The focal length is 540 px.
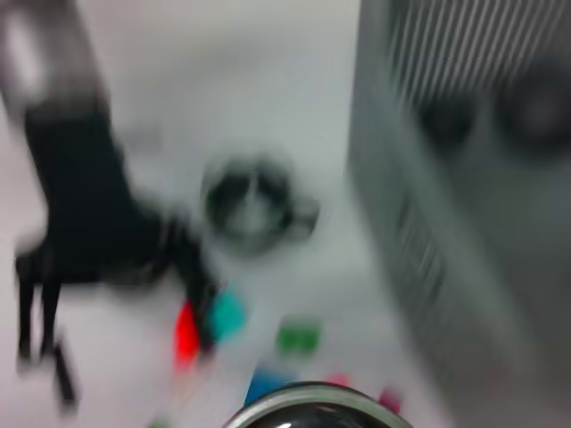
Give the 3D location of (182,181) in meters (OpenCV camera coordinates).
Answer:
(-0.096, -0.032, 0.476)

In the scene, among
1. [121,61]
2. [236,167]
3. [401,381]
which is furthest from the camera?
[121,61]

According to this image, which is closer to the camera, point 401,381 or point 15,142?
point 401,381

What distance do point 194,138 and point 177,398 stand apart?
22.9cm

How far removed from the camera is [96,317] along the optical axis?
16.58 inches

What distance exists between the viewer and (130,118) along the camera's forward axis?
511mm

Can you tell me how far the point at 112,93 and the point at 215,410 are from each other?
0.316m

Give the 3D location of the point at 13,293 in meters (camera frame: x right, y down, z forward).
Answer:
(-0.221, 0.061, 0.434)

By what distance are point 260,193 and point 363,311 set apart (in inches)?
5.09

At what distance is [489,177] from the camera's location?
0.468m

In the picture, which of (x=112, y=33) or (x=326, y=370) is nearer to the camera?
(x=326, y=370)

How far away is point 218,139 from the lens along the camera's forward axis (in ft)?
1.626

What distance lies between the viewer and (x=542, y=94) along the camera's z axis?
465mm

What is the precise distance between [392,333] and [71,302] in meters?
0.250

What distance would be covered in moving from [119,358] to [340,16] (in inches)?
15.38

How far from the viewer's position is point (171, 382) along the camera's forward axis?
1.298 feet

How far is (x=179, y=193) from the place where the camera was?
47.1 cm

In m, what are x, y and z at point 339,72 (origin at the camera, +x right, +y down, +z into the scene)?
(0.047, -0.140, 0.525)

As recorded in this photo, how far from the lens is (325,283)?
427 millimetres

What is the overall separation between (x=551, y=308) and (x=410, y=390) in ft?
0.412

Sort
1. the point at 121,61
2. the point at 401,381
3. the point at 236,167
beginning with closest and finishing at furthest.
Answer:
the point at 401,381 < the point at 236,167 < the point at 121,61

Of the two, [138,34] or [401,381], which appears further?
[138,34]

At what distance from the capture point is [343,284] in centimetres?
42.6
